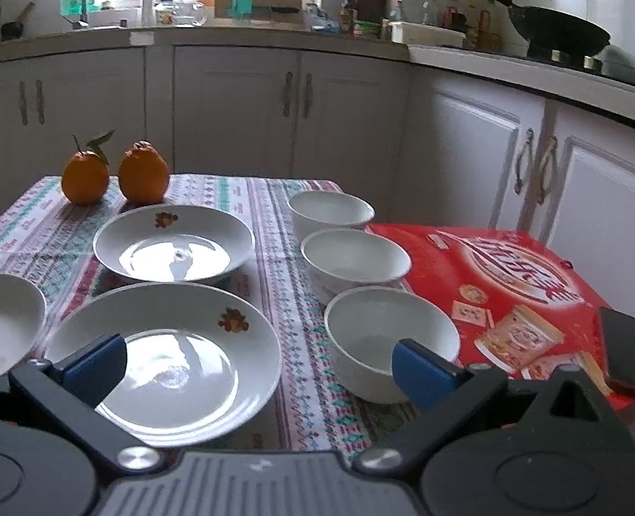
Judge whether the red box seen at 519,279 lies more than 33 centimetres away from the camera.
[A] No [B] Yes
[B]
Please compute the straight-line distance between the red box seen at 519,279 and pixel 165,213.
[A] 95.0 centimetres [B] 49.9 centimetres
[B]
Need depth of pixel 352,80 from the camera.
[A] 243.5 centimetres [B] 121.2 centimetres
[B]
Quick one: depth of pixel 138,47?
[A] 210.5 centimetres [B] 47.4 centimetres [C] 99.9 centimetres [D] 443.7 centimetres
[C]
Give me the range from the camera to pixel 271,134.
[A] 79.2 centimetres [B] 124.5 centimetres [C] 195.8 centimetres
[B]
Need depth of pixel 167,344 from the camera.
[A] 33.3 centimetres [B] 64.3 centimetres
[A]
